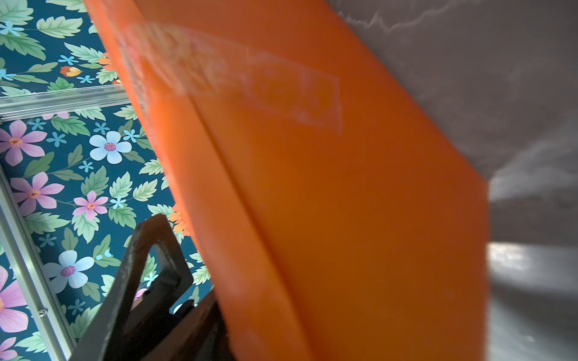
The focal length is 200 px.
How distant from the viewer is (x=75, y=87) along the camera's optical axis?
51.5 centimetres

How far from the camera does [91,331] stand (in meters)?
0.09

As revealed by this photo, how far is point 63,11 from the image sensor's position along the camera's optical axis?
1.183 ft

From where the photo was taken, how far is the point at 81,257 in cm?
50.1

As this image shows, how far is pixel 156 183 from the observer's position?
60.5 cm

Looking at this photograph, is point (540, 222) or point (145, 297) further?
point (145, 297)

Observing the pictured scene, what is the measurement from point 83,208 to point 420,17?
0.76 meters

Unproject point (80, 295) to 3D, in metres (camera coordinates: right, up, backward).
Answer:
(-0.539, -0.275, -0.489)

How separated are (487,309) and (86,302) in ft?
2.52

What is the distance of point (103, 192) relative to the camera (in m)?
0.54

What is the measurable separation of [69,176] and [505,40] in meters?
0.80

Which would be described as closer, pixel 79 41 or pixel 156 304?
pixel 156 304

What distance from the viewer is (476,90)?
61mm

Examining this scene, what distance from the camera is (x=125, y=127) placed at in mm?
591

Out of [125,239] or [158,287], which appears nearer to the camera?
[158,287]

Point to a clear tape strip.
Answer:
(297, 93)

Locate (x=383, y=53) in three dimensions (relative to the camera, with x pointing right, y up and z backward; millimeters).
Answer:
(31, 44, -78)

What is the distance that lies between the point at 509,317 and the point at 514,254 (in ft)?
0.09
